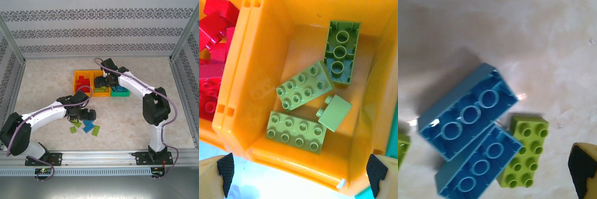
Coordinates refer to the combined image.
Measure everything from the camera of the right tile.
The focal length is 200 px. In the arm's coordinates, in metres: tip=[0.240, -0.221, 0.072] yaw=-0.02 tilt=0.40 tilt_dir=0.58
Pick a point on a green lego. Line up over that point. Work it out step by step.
Green lego: pixel (526, 155)
Going straight down, the gripper lands at: (450, 115)
Error right in the picture ≈ 0.067 m
Error up in the picture ≈ -0.051 m
Picture right, in the arm's axes = (cos(yaw), sin(yaw)) = (cos(-0.02), sin(-0.02)) = (1.000, -0.020)
Picture up, in the arm's axes = (-sin(yaw), cos(yaw)) = (0.020, 1.000)
Move = error right × picture right + error up × picture up = 0.067 × (1.000, -0.020) + (-0.051) × (0.020, 1.000) = (0.066, -0.052) m
Goal = tip + move = (0.240, -0.221) + (0.066, -0.052) = (0.306, -0.273) m
Distance to move = √(0.066² + (-0.052)²) = 0.084 m
Already lined up (within 0.02 m)? 0.084 ≥ 0.02, so no
